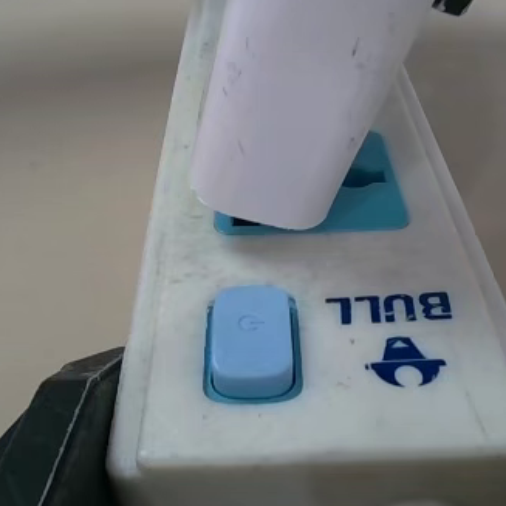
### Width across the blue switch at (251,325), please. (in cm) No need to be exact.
1

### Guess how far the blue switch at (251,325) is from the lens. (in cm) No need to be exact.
8

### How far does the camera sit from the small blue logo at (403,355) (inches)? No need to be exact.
3

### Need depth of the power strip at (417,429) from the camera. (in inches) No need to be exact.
3

